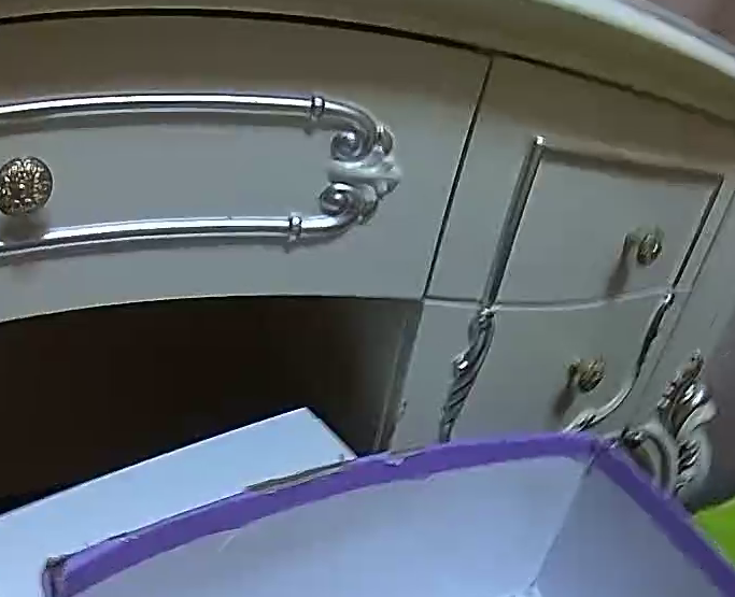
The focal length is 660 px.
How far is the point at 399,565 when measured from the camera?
27.1 centimetres

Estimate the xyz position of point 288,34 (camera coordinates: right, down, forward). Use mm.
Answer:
(-40, -125, 294)

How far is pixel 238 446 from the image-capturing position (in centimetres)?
39.5

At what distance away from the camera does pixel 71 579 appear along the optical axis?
17.9 cm

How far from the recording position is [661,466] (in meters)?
0.597

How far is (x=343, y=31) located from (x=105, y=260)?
0.156m

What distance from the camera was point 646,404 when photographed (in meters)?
0.575

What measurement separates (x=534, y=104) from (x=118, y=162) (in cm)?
21.3

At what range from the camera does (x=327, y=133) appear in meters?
0.329

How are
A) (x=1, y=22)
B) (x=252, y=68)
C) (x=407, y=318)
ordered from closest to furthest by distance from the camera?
(x=1, y=22) < (x=252, y=68) < (x=407, y=318)

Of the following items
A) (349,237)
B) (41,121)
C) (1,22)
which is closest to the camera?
(1,22)

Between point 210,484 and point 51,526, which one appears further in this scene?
point 210,484

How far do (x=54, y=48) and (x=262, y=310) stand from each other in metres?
0.273

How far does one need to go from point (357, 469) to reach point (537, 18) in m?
0.224

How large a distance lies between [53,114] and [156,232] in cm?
8.2

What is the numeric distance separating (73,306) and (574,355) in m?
0.336

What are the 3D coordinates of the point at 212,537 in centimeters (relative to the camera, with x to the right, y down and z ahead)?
(-5.5, 7.9, 21.5)

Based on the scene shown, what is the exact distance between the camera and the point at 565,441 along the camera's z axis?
0.278 metres

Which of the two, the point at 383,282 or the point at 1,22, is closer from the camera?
the point at 1,22

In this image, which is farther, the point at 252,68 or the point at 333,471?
the point at 252,68

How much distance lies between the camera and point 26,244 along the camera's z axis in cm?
29.3

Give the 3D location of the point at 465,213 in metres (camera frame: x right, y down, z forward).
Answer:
(0.053, -0.049, 0.372)

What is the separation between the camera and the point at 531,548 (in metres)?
0.305
